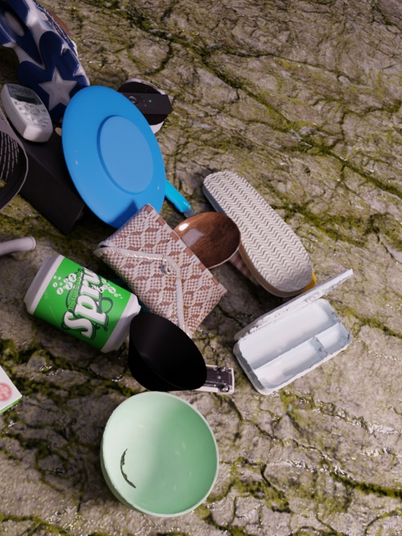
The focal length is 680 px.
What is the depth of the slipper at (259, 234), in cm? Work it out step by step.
Edge pixels: (203, 180), (303, 291)
Actual span across the line of sight ≈ 24.2 cm
Span in pixels = √((303 − 203)² + (291 − 180)²) = 149 px
Distance from the camera = focal length × actual span ÷ span in pixels = 680 × 24.2 ÷ 149 = 110.4 cm
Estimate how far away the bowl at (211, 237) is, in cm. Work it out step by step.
Edge pixels: (187, 217), (226, 261)
Actual span across the line of sight ≈ 9.1 cm
Span in pixels = √((226 − 187)² + (261 − 217)²) = 59 px
Distance from the camera = focal length × actual span ÷ span in pixels = 680 × 9.1 ÷ 59 = 104.9 cm
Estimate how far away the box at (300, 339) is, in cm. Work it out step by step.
Edge pixels: (234, 338), (352, 270)
Actual span across the line of sight ≈ 20.3 cm
Span in pixels = √((352 − 234)² + (338 − 270)²) = 136 px
Distance from the camera = focal length × actual span ÷ span in pixels = 680 × 20.3 ÷ 136 = 101.5 cm
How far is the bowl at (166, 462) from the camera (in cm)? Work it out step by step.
Edge pixels: (157, 391), (157, 517)
Actual span across the line of sight ≈ 15.6 cm
Span in pixels = 517 − 391 = 126 px
Distance from the camera = focal length × actual span ÷ span in pixels = 680 × 15.6 ÷ 126 = 84.2 cm
